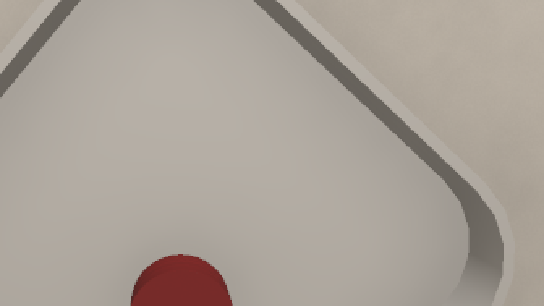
1. Compute the depth of the tray near (x=122, y=180) in camera coordinates. Tell me briefly.
Maybe 21.1 cm.
2. distance camera the surface at (x=144, y=125)
Tell me briefly.
Looks like 21.1 cm.
3. How far away does the surface at (x=65, y=217) sit from the point where this was shot? Tell me briefly.
20.9 cm.
4. Depth to the surface at (x=117, y=122), please. Tell me briefly.
Roughly 20.9 cm.
